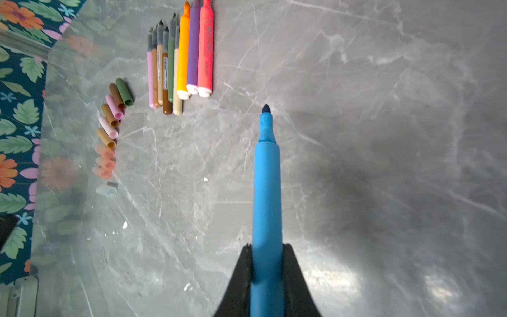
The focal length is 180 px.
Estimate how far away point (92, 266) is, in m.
0.30
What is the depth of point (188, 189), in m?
0.21
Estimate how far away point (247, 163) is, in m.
0.17
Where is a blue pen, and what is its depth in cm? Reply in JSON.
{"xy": [268, 292], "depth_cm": 6.5}
